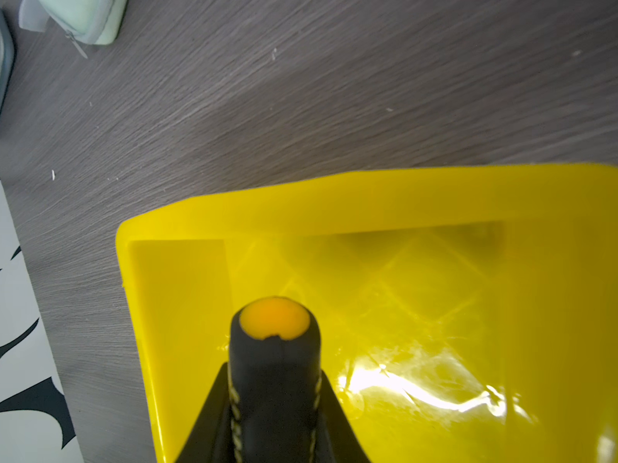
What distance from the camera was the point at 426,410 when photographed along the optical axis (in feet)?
0.479

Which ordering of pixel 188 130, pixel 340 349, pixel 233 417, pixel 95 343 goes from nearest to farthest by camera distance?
pixel 233 417, pixel 340 349, pixel 188 130, pixel 95 343

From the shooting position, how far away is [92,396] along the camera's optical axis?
0.346 metres

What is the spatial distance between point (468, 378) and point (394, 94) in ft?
0.439

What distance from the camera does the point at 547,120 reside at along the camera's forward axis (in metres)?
0.108

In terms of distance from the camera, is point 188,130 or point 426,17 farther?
point 188,130

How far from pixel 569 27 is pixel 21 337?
664 millimetres

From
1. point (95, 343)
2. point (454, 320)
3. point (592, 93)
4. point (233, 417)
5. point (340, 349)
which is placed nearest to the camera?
point (233, 417)

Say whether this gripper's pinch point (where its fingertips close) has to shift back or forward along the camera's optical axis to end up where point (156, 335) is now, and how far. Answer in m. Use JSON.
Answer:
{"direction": "forward", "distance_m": 0.031}

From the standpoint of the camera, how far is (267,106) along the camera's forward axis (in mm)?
153

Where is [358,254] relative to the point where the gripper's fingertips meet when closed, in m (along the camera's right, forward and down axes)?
(0.036, 0.051, -0.038)

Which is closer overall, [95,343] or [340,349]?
[340,349]

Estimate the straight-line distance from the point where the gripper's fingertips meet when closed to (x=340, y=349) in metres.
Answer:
0.075

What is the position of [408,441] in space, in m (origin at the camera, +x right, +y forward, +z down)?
(0.056, 0.153, 0.112)

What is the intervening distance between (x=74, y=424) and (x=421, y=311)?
0.582 m

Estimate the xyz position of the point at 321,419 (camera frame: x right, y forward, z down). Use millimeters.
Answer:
(3, 70, 47)

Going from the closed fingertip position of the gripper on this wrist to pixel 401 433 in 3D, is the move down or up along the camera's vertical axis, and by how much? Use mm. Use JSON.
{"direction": "down", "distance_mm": 59}

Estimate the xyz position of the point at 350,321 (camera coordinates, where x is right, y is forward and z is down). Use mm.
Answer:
(23, 155, 50)

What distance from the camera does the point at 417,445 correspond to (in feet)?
0.496

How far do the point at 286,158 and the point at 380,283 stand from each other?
0.085 metres

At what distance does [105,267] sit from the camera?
0.876 ft

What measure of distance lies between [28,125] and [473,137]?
46.1 cm

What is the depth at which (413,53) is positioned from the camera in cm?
12.1

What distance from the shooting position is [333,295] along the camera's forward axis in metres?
0.156

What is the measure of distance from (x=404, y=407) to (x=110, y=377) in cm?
35.0

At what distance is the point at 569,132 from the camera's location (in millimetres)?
106

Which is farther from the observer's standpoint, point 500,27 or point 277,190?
point 500,27
